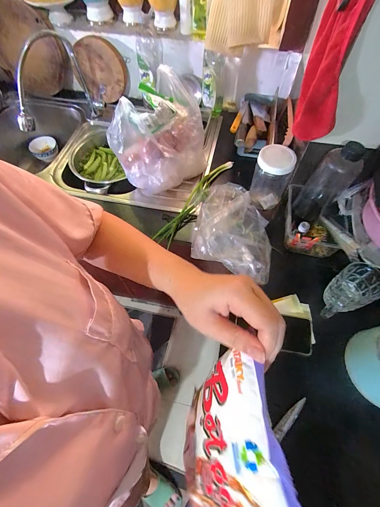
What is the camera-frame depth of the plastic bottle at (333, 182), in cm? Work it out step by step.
Opposite edges: (358, 143), (296, 221)
Physical size across the view: about 22.7 cm
Size in the image = sqrt((358 - 296)^2 + (221 - 143)^2) = 100 px
Focal length: about 250 px
Distance from the camera = focal length * physical size / size in the image = 250 * 22.7 / 100 = 56.8 cm
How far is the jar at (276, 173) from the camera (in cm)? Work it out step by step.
Opposite edges: (282, 145), (258, 209)
Physical size across the view: about 18.0 cm
Size in the image = sqrt((282 - 258)^2 + (209 - 145)^2) = 68 px
Distance from the camera = focal length * physical size / size in the image = 250 * 18.0 / 68 = 66.2 cm
